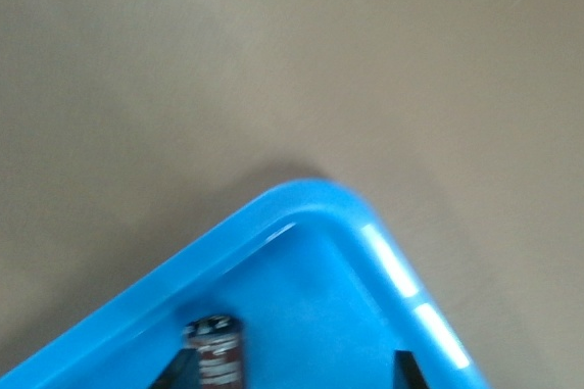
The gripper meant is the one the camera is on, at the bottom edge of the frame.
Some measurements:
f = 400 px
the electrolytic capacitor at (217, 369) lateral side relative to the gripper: Left.
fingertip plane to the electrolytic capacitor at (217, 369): 0.01 m.
